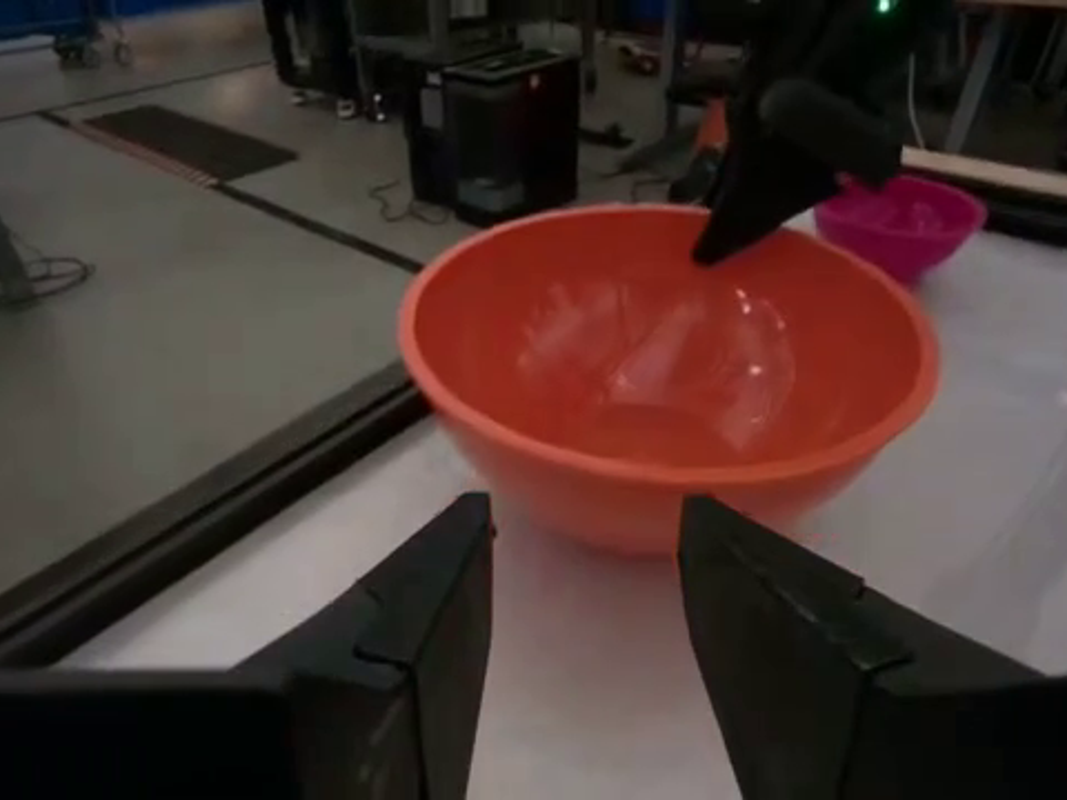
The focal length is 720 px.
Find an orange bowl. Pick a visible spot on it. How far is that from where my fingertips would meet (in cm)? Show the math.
Where the fingertips would meet: pixel (600, 532), depth ≈ 11.0 cm
Orange bowl: pixel (674, 365), depth ≈ 38.9 cm
Ahead = object depth − fingertip depth = 38.9 − 11.0 = 27.9 cm
Right of the fingertips ≈ 6.6 cm
Down from the fingertips ≈ -4.1 cm
Straight-line distance = √(ahead² + right² + down²) = √(27.9² + 6.6² + (-4.1)²) = 29.0 cm
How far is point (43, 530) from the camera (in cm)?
148.9
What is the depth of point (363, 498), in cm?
36.3
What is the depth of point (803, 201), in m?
0.33
